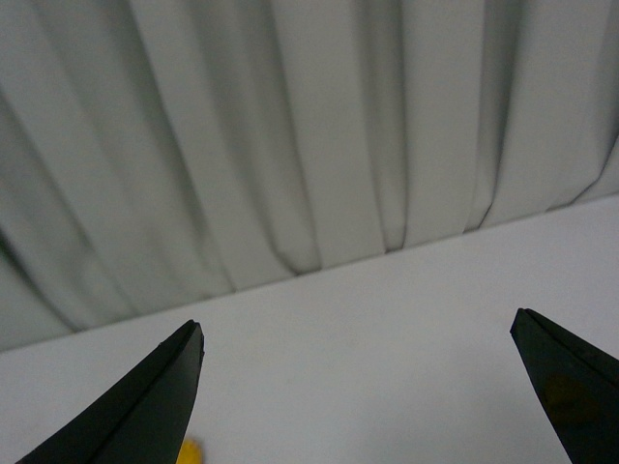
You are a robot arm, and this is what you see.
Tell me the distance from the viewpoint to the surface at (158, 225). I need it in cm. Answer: 46.2 centimeters.
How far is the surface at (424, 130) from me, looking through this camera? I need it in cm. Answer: 43.6 centimeters.
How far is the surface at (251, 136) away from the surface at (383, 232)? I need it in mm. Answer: 226 millimeters.
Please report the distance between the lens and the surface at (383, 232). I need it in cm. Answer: 53.8 centimeters.
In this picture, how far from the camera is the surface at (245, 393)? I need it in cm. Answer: 42.0 centimeters.
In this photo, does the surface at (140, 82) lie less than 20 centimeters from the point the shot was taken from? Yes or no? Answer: No.
